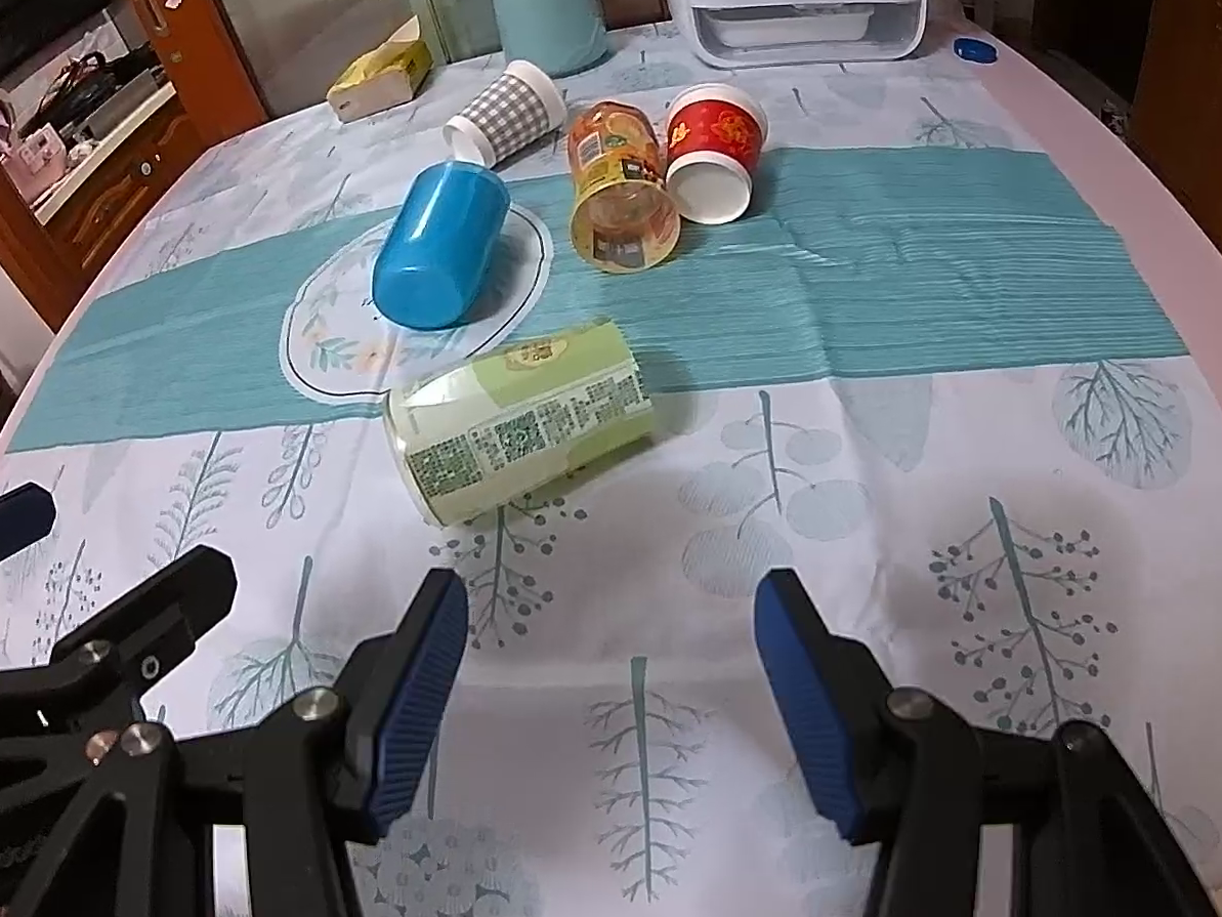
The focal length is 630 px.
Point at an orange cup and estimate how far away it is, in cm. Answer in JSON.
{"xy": [622, 190], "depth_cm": 32.9}
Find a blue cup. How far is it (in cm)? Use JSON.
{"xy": [440, 246], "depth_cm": 33.9}
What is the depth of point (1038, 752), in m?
0.065
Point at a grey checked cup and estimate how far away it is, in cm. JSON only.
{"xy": [507, 113], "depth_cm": 45.2}
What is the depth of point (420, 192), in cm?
36.6
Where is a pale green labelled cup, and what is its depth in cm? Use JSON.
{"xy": [519, 420], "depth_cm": 24.6}
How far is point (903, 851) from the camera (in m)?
0.051
